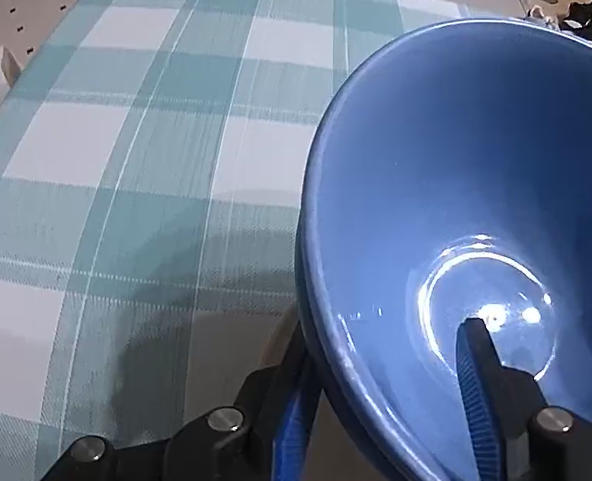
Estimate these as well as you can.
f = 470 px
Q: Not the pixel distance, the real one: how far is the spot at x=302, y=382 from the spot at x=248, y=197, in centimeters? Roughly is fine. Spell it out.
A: Twenty-three centimetres.
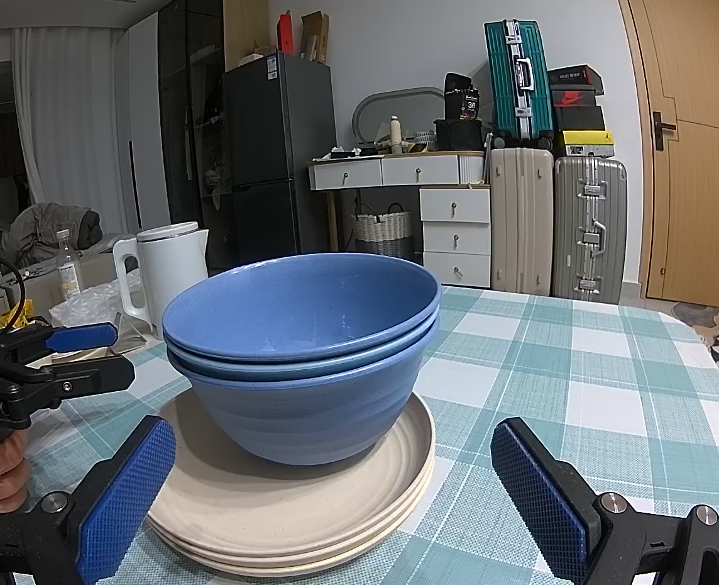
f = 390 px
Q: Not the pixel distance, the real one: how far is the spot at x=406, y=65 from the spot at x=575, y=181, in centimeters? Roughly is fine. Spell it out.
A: One hundred forty centimetres.
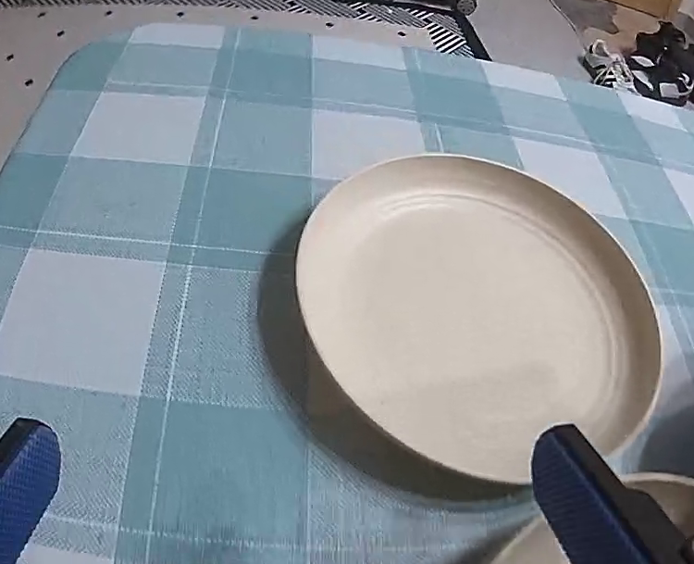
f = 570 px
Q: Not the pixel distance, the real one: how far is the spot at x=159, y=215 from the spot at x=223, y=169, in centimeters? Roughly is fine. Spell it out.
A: Six centimetres.
